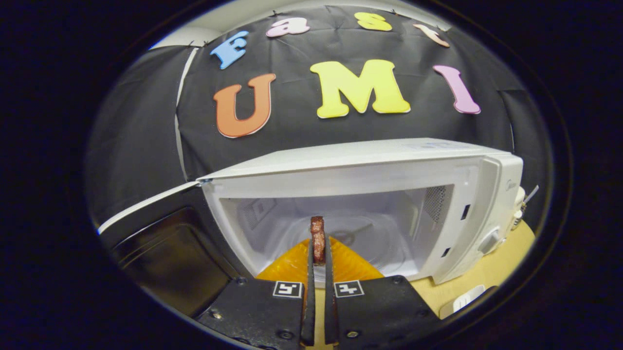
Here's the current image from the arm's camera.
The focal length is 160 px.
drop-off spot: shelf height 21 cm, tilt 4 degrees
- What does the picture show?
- A gripper holds a small brown object in front of an open white microwave, with colourful letters on a black backdrop behind it.
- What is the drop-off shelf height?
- The drop-off shelf height is 21 cm.
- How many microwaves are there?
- One
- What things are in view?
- Microwave, gripper, brown object, colourful letters, black cloth
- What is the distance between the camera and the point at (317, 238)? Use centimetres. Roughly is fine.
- Approx. 13 centimeters.
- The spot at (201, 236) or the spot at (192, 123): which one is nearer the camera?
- The spot at (201, 236).
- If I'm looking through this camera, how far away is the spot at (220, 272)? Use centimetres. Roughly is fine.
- Approx. 15 centimeters.
